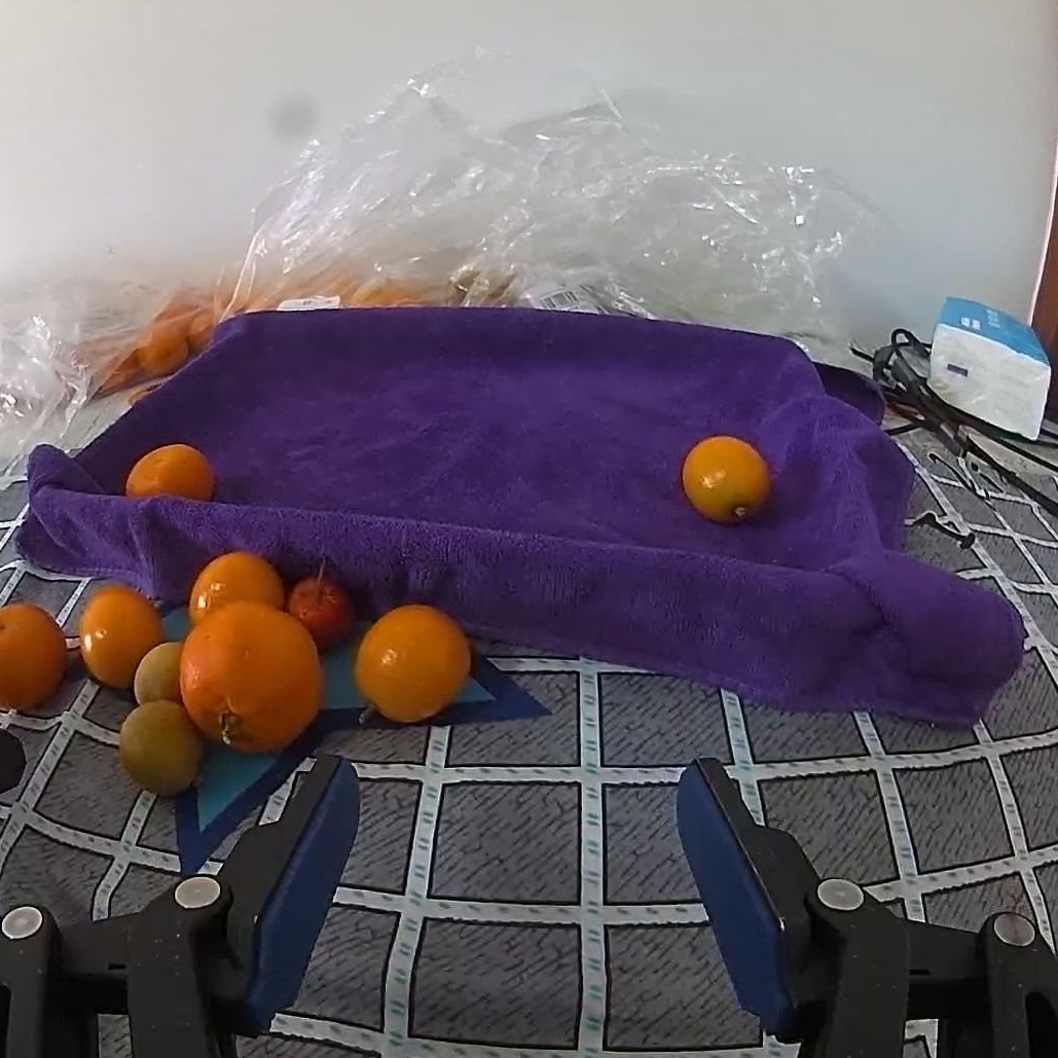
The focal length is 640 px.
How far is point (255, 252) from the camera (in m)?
0.38
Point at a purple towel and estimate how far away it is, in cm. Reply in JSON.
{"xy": [485, 465], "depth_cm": 26.7}
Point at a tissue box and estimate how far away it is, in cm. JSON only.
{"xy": [988, 363], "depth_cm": 30.5}
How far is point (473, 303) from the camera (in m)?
0.36
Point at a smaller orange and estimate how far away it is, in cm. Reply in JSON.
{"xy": [177, 470], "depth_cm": 23.0}
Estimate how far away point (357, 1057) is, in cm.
10.9
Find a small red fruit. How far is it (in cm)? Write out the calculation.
Position in the image: (320, 605)
Edges: (299, 581), (346, 637)
Apparent size = sqrt((346 - 299)^2 + (637 - 581)^2) = 73 px
Actual size: about 2.3 cm
Distance = focal length * actual size / apparent size = 640 * 2.3 / 73 = 20.2 cm
